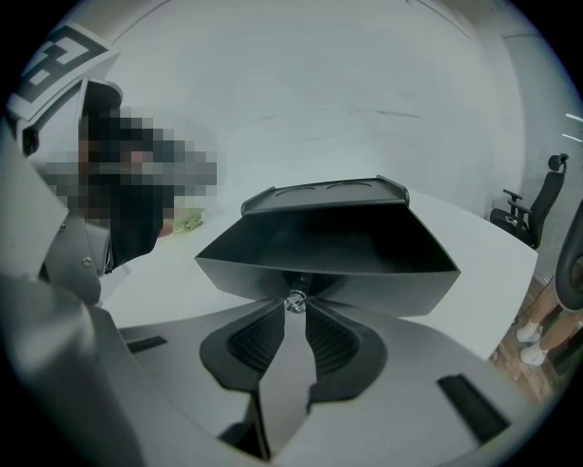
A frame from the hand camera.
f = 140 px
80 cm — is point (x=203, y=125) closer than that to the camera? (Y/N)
Y

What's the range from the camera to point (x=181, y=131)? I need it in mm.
361 mm

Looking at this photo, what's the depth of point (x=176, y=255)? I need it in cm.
28 cm

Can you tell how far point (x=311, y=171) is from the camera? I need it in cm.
49 cm

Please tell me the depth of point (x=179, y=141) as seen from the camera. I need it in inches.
15 in

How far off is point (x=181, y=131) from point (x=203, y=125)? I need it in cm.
10 cm

